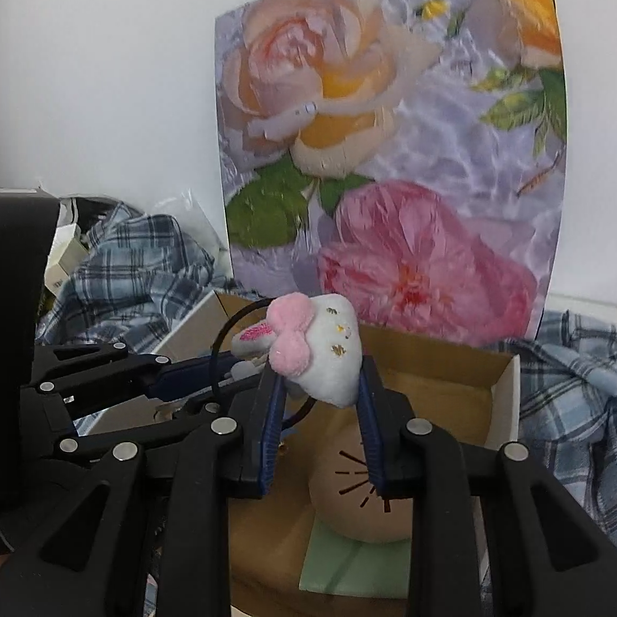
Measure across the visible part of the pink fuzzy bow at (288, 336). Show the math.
Actual span ≈ 2.9 cm
Edges: (285, 376), (292, 293)
Apparent span = √((292 - 285)² + (376 - 293)²) = 83 px
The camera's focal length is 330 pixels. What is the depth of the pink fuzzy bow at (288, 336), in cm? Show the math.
Distance = focal length × actual span / apparent span = 330 × 2.9 / 83 = 11.5 cm
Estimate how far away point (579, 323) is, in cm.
19.0
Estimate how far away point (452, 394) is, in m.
0.196
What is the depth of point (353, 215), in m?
0.246
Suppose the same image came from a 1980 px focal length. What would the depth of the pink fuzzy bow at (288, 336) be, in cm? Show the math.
Distance = focal length × actual span / apparent span = 1980 × 2.9 / 83 = 69.2 cm
